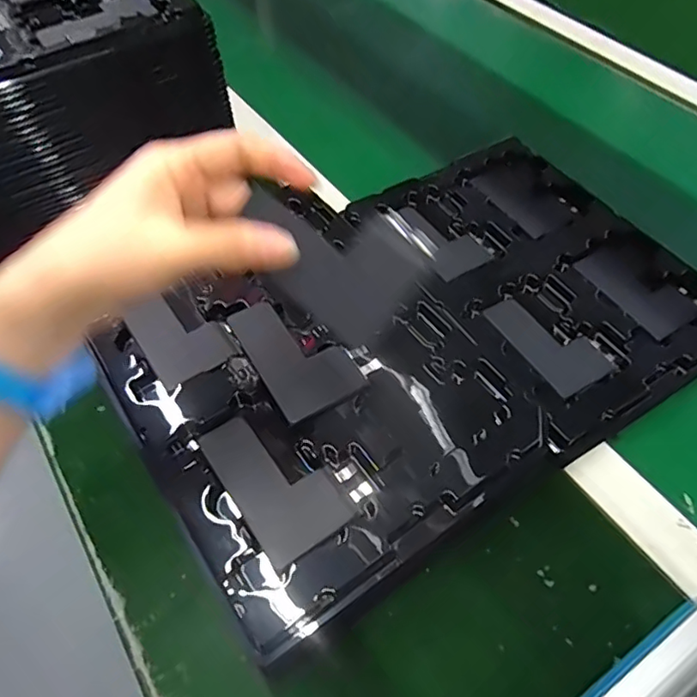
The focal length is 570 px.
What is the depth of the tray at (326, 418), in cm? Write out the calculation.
Opposite edges: (155, 479), (551, 193)
Actual size ≈ 31.6 cm
Size in the image = sqrt((551 - 155)^2 + (479 - 193)^2) = 488 px
Depth = focal length * actual size / size in the image = 570 * 31.6 / 488 = 36.9 cm
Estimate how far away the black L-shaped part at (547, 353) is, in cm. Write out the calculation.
Opposite edges: (507, 299), (589, 386)
Actual size ≈ 9.2 cm
Size in the image = sqrt((589 - 507)^2 + (386 - 299)^2) = 120 px
Depth = focal length * actual size / size in the image = 570 * 9.2 / 120 = 43.7 cm
